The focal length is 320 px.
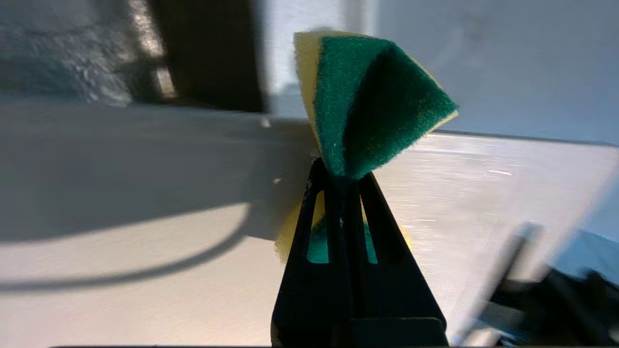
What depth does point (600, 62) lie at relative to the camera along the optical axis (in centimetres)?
33.5

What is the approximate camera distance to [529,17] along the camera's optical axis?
1.151ft

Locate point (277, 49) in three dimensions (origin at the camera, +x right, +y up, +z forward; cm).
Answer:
(-3.4, 13.4, 34.4)

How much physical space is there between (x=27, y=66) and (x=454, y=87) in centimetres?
53.6

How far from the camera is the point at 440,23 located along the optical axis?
40.5cm

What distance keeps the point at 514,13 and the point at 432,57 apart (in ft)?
0.330

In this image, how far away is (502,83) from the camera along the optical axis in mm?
399

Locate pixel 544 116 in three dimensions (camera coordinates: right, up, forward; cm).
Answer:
(29.1, 7.1, 38.9)

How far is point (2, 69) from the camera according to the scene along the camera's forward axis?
359 millimetres

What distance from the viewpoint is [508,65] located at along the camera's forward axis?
385 mm

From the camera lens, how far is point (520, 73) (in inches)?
15.01

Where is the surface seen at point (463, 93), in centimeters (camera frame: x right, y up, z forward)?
(21.1, 11.0, 43.2)

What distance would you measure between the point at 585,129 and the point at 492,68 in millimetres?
128

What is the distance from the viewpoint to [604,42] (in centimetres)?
32.6

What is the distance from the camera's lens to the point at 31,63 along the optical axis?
37.8 cm
